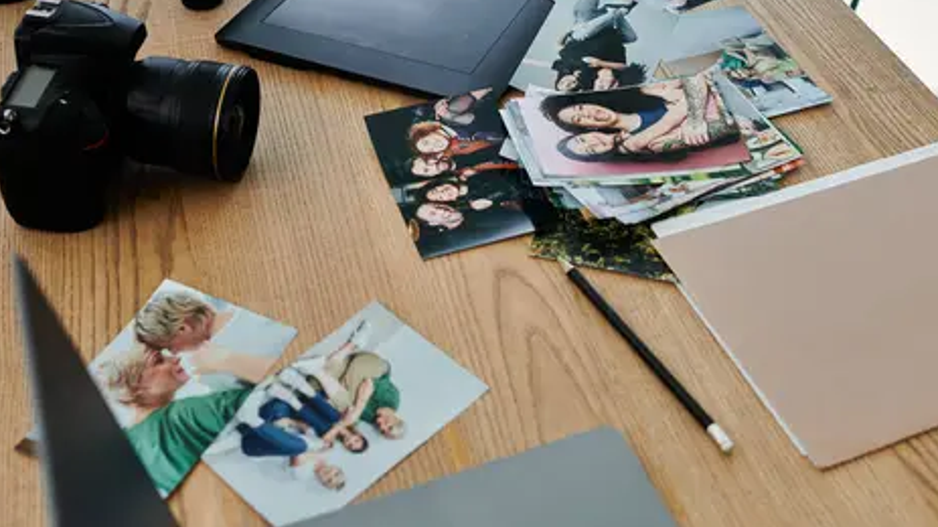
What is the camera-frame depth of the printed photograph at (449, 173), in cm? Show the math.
Edge pixels: (425, 101), (482, 246)
Physical span parallel to the image plane ≈ 13.3 cm
Span in the image = √((482 - 425)² + (246 - 101)²) = 156 px
Focal length ≈ 1090 px
Depth = focal length · physical span / span in the image = 1090 · 13.3 / 156 = 92.9 cm
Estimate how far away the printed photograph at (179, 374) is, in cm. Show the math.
Edge pixels: (293, 327), (159, 494)
Physical span parallel to the image plane ≈ 15.2 cm
Span in the image = √((293 - 159)² + (494 - 327)²) = 214 px
Depth = focal length · physical span / span in the image = 1090 · 15.2 / 214 = 77.4 cm
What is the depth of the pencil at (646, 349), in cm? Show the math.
Edge pixels: (561, 259), (731, 451)
Physical span parallel to the image plane ≈ 18.2 cm
Span in the image = √((731 - 561)² + (451 - 259)²) = 256 px
Depth = focal length · physical span / span in the image = 1090 · 18.2 / 256 = 77.5 cm
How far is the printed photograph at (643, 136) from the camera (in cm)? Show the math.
Edge pixels: (516, 147), (734, 118)
Physical span parallel to the image plane ≈ 19.2 cm
Span in the image = √((734 - 516)² + (147 - 118)²) = 220 px
Depth = focal length · physical span / span in the image = 1090 · 19.2 / 220 = 95.1 cm
